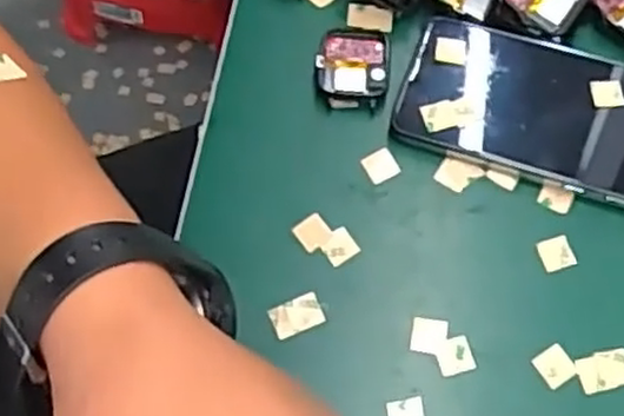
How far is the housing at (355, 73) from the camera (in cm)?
44.0
